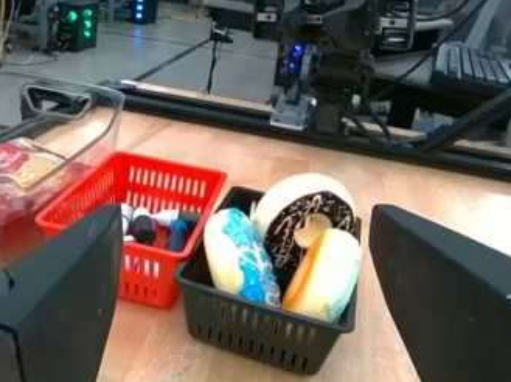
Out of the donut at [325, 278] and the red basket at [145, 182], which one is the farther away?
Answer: The red basket.
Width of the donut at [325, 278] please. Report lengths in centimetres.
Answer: Approximately 3.7 centimetres.
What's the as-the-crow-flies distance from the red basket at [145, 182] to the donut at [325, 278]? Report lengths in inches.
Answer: Approximately 8.7 inches.
